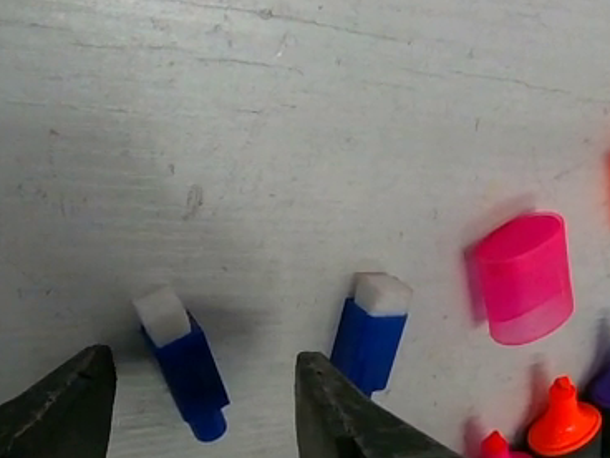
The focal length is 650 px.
**Question:** How far does the pink cap at (522, 261) extend at its longest?
**Answer:** around 3.5 cm

**Question:** How far should the jaws open to grab the pink cap at (522, 261)?
**Answer:** I'd put it at 2.4 cm.

**Question:** Work out how far the pink cap at (522, 261) is from the camera's viewpoint.
**Answer:** Looks like 17.1 cm.

